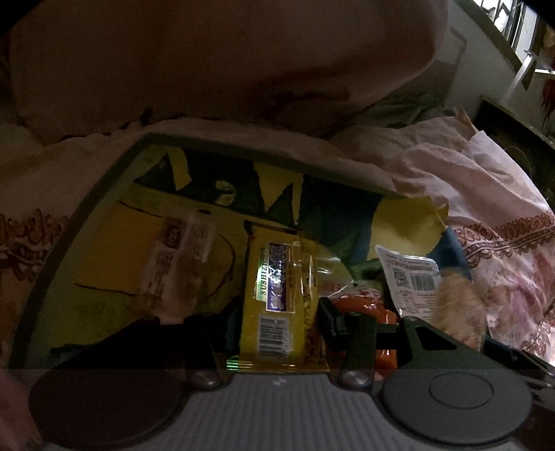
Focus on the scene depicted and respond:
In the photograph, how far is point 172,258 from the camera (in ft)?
0.486

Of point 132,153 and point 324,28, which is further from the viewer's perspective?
point 324,28

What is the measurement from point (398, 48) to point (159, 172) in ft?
1.349

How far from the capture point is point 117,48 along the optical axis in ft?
0.871

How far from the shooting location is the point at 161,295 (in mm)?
131

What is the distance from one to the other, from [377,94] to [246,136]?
254mm

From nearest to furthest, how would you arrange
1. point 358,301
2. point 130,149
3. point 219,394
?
1. point 219,394
2. point 358,301
3. point 130,149

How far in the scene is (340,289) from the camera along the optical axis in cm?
20.0

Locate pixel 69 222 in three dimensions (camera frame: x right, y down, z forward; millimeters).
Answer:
(-156, -14, 142)

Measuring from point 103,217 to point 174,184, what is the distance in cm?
8.2

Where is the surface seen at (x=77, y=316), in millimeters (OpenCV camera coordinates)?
(-135, 51, 126)

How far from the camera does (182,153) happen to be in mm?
250

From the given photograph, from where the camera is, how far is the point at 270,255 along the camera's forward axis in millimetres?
151

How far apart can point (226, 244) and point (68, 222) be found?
5.17 inches

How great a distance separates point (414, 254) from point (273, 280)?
19.6 centimetres

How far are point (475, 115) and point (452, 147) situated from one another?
1.822ft

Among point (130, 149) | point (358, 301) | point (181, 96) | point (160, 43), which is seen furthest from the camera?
point (181, 96)

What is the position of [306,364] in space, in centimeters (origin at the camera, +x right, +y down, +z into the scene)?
(1.2, 6.0, 11.5)

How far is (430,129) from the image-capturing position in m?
0.441

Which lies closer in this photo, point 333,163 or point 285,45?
point 333,163

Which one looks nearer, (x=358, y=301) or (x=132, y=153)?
(x=358, y=301)

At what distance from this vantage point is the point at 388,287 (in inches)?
8.06

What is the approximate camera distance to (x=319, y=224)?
25.6cm
